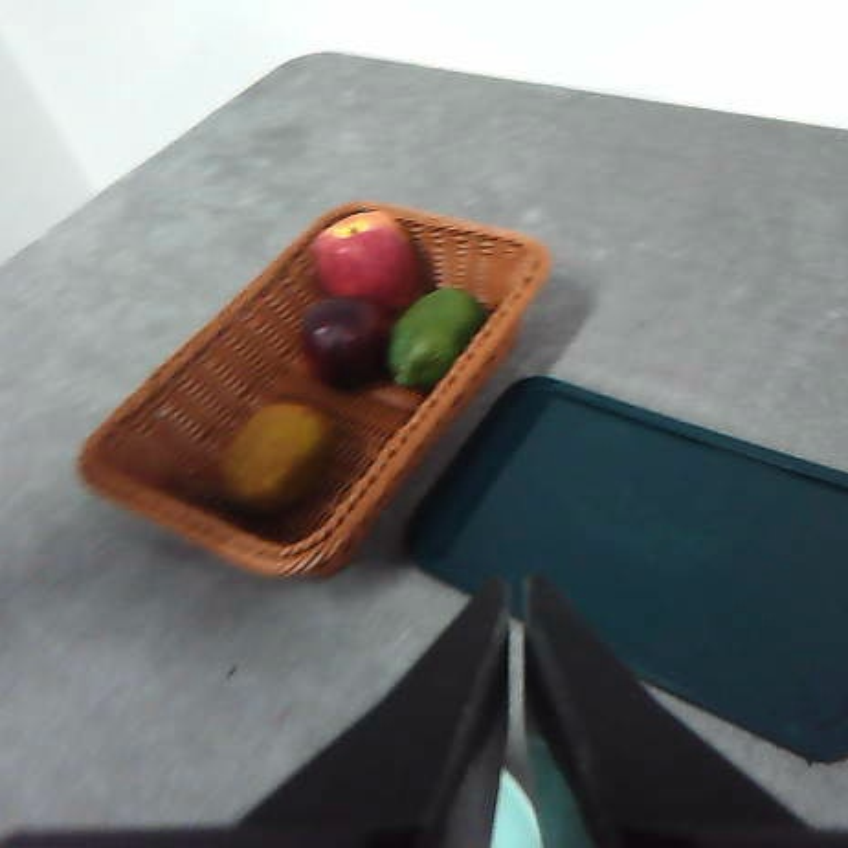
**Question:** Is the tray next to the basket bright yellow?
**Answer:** No, the tray next to the basket is dark teal.

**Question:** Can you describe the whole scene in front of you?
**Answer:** I'm looking down at a grey tabletop with an orange-brown woven basket that holds a red apple, a dark purple fruit, a green fruit and a yellowish-brown fruit. To the right of the basket is an empty dark teal tray. My dark gripper fingers reach in from the bottom, and the background beyond the table is white.

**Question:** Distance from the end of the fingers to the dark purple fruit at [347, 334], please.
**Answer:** 16.9 inches

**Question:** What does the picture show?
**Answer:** It shows a woven basket holding four pieces of fruit beside a dark flat tray on a grey surface, with my gripper at the bottom edge.

